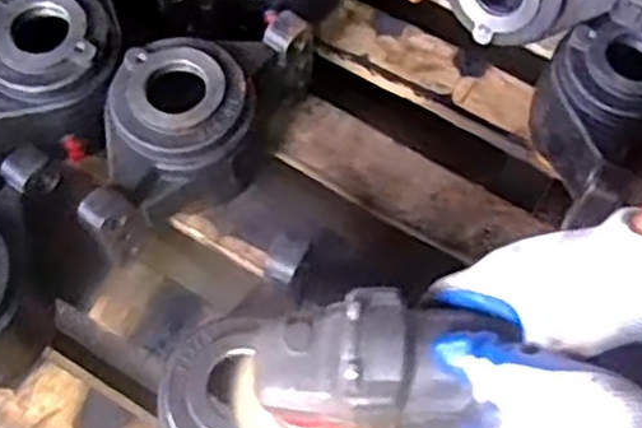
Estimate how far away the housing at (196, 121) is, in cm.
67.3
